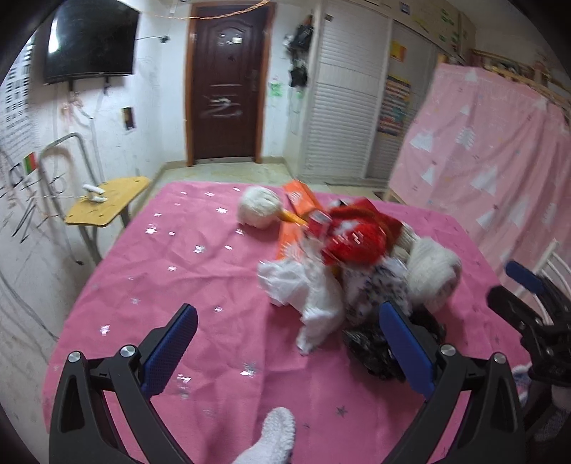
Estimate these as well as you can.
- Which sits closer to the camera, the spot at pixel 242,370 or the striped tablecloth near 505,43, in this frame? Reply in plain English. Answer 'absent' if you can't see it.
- absent
- Point to a crumpled white tissue, then give the depth in inches. Answer 'absent' if you can't see it.
- 303,285, 6.6 inches
